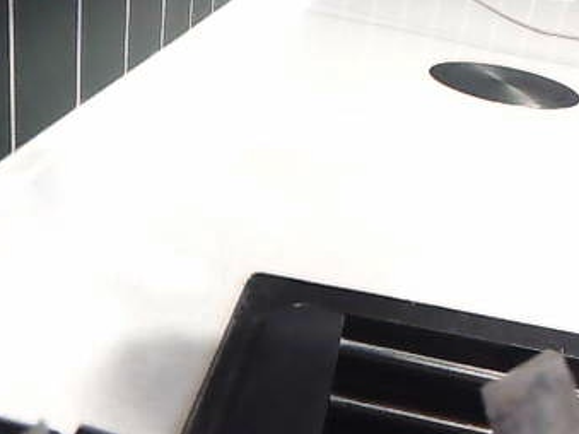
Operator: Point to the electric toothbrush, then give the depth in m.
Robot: I can't tell, because I don't see any electric toothbrush.
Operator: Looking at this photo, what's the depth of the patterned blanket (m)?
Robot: I'd need a view that shows the patterned blanket, and this one doesn't.
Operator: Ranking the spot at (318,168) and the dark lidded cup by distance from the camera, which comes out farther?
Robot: The camera can't see the dark lidded cup from here.
Operator: Depth of the round disc from the viewer (m)?
Robot: 0.85 m
Operator: Please tell me the depth of the spot at (210,173) as seen from the camera. Answer in m.
Robot: 0.54 m
